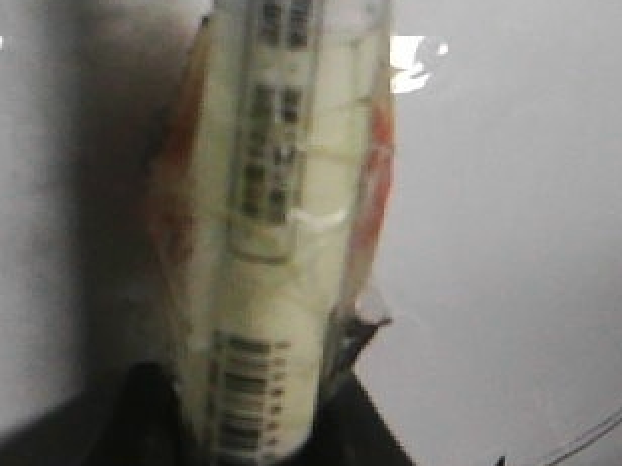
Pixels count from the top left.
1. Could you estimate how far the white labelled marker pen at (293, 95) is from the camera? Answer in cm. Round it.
8 centimeters.
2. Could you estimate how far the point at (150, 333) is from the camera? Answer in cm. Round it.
12 centimeters.
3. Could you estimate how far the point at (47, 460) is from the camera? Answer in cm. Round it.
12 centimeters.
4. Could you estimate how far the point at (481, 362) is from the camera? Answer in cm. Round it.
16 centimeters.
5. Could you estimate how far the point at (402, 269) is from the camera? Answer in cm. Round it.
14 centimeters.
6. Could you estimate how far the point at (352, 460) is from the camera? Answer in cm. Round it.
9 centimeters.
